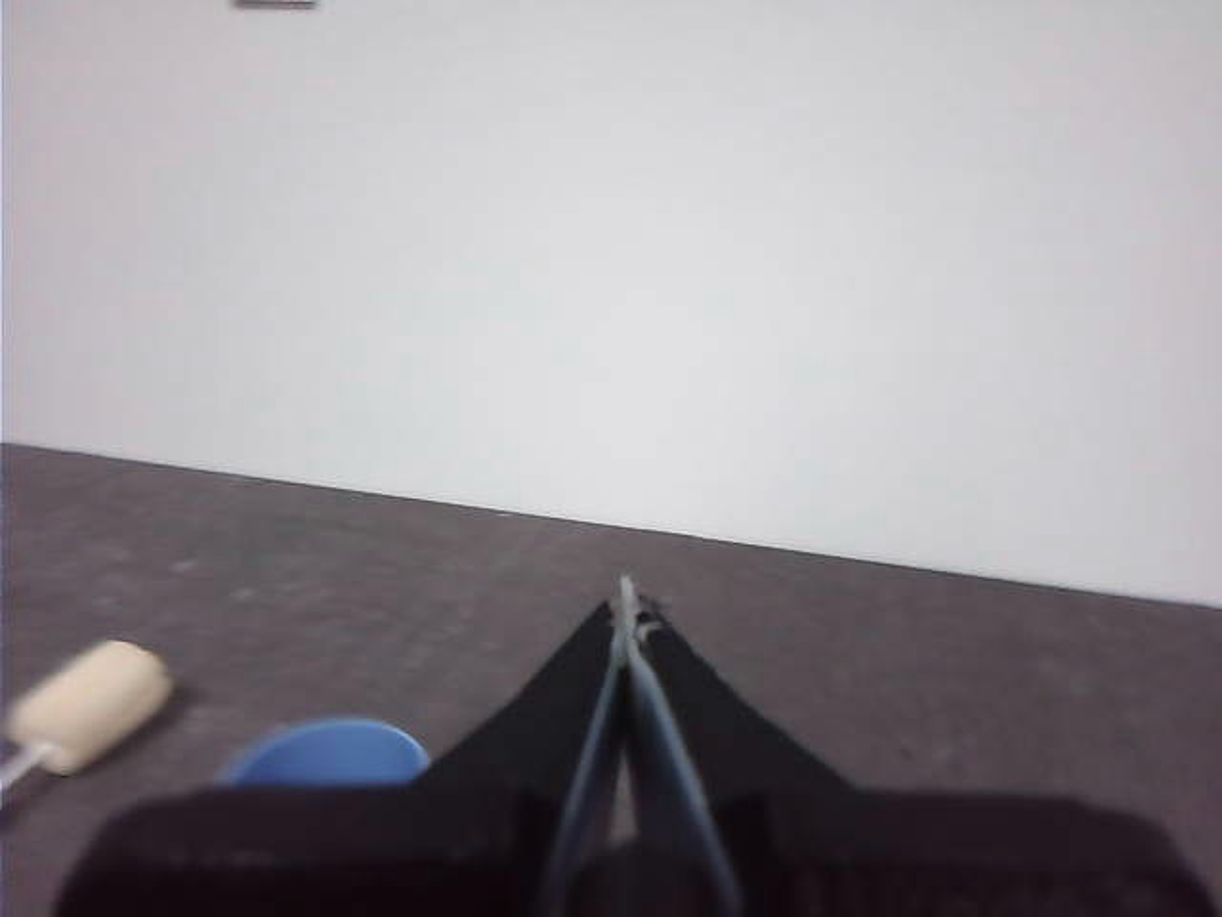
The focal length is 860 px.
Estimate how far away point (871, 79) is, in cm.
65.1
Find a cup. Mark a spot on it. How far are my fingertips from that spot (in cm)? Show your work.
Where the fingertips would meet: pixel (625, 621), depth ≈ 13.4 cm
Cup: pixel (323, 753), depth ≈ 37.3 cm
Forward = object depth - fingertip depth = 37.3 - 13.4 = 23.9 cm
Right of the fingertips ≈ -13.0 cm
Down from the fingertips ≈ 10.3 cm
Distance = √(forward² + right² + down²) = √(23.9² + (-13.0)² + 10.3²) = 29.1 cm
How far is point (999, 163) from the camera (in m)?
0.655
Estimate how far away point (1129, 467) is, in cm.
72.0
